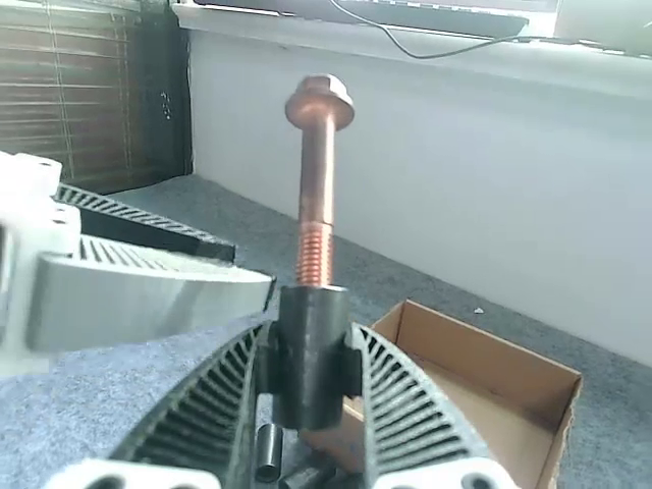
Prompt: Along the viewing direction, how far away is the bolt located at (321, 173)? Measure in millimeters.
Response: I'd estimate 128 mm.

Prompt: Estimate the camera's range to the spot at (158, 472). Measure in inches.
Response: 2.7 in from the camera.

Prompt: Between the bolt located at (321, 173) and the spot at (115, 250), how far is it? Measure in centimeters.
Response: They're about 5.8 cm apart.

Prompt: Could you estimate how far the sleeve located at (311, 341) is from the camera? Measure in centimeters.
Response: Estimated at 11.0 cm.

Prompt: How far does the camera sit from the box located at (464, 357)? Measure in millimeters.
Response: 398 mm, roughly.

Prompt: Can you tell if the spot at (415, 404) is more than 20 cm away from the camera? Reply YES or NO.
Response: NO

